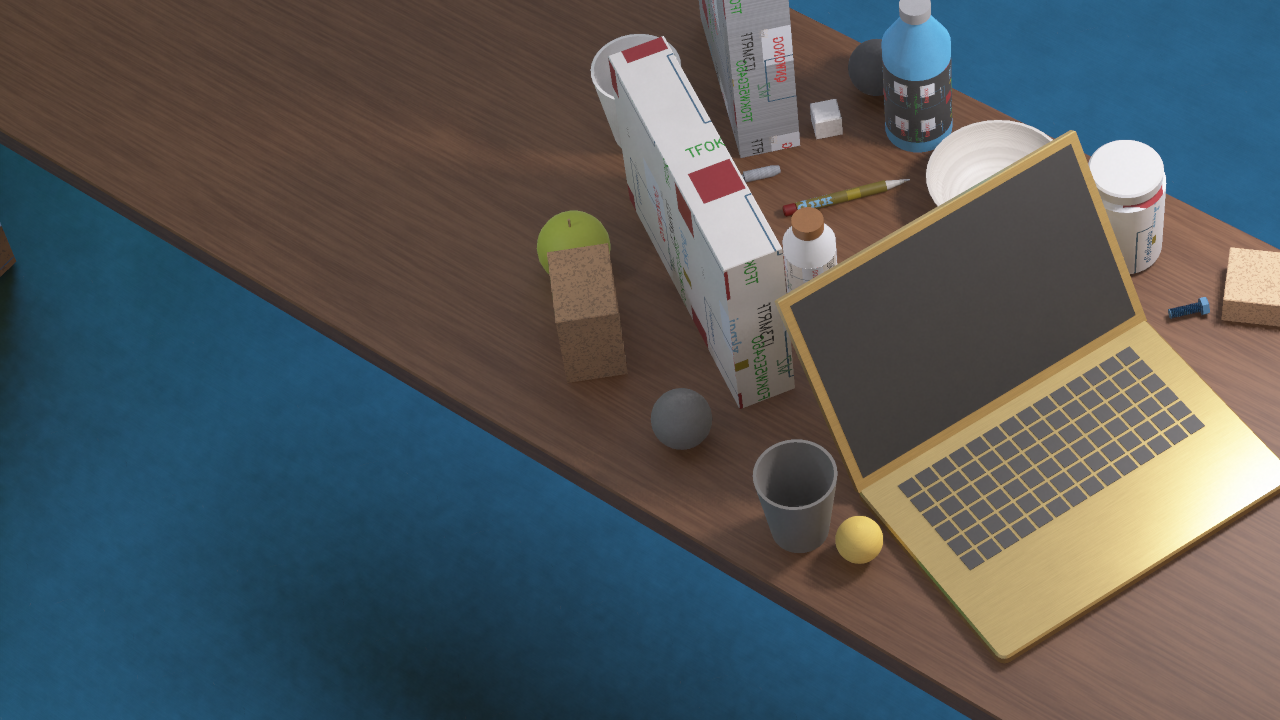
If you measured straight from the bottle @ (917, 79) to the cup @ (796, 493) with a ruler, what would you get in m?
The distance is about 0.44 m.

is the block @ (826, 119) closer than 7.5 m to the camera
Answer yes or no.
yes

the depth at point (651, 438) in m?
Its depth is about 2.89 m.

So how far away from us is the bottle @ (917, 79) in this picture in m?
Approximately 2.97 m.

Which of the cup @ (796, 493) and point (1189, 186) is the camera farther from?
The more distant is point (1189, 186).

